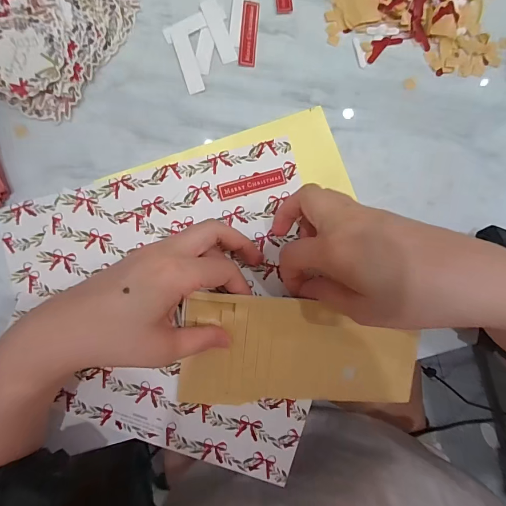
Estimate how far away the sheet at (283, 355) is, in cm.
26.8
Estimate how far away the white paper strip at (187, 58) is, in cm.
29.4
